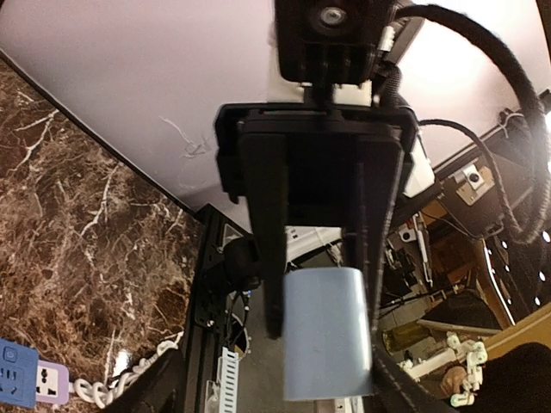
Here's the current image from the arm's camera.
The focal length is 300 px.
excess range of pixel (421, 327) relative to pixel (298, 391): 301 cm
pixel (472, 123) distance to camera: 57 cm
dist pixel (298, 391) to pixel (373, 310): 4 cm
